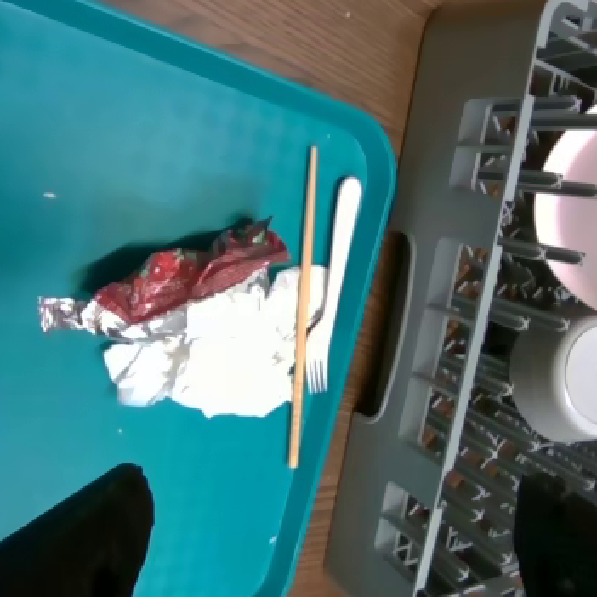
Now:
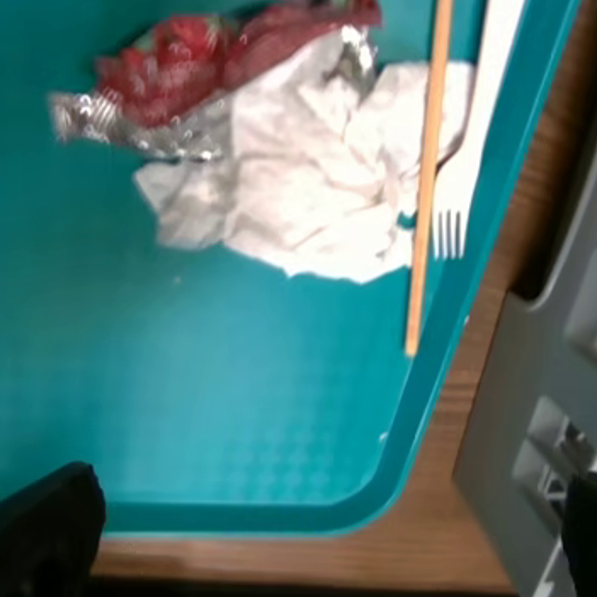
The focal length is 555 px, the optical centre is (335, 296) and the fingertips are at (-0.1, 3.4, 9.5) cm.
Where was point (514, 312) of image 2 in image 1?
[360, 425]
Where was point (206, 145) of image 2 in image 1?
[166, 331]
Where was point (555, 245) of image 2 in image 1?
[382, 377]
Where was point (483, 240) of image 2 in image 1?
[338, 378]
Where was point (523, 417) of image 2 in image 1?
[377, 500]
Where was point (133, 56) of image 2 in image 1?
[137, 282]
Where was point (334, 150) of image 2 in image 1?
[248, 328]
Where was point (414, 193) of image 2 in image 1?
[293, 350]
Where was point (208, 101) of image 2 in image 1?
[182, 307]
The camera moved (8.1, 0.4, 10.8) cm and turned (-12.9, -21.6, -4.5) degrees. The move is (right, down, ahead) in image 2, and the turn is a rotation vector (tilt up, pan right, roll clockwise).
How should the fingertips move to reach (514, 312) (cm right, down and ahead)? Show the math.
Match in image 1: (360, 425)
Lens distortion: small
Without the rotation = (360, 425) rotated by (12.9, 21.6, 4.5) degrees = (575, 313)
Shift in x = 575 - 514 = 61 px
Pixels from centre = 575 - 335 = 240 px
Depth = (focal length * move right - pixels from centre * move ahead) / shift = (555 * 8.1 - 240 * 10.8) / 61 = (4495.5 - 2592) / 61 = 1903.5 / 61 = 31.2 cm
Right of the camera = (x - centre x) * depth / focal length = (514 - 335) * 31.2 / 555 = 10.1 cm
Down from the camera = (y - centre y) * depth / focal length = (312 - 296) * 31.2 / 555 = 0.9 cm
Offset = (right, down, depth) - fingertips = (10.1, 0.9, 31.2) - (-0.1, 3.4, 9.5) = (10.2, -2.5, 21.7) cm
Between the fingers? no
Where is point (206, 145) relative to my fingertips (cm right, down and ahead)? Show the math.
Match in image 1: (166, 331)
Lens distortion: small
Without the rotation = (166, 331) rotated by (12.9, 21.6, 4.5) degrees = (383, 200)
Shift in x = 383 - 206 = 177 px
Pixels from centre = 383 - 335 = 48 px
Depth = (focal length * move right - pixels from centre * move ahead) / shift = (555 * 8.1 - 48 * 10.8) / 177 = (4495.5 - 518.4) / 177 = 3977.1 / 177 = 22.5 cm
Right of the camera = (x - centre x) * depth / focal length = (206 - 335) * 22.5 / 555 = -5.2 cm
Down from the camera = (y - centre y) * depth / focal length = (145 - 296) * 22.5 / 555 = -6.1 cm
Offset = (right, down, depth) - fingertips = (-5.2, -6.1, 22.5) - (-0.1, 3.4, 9.5) = (-5.1, -9.5, 13.0) cm
Between the fingers? no
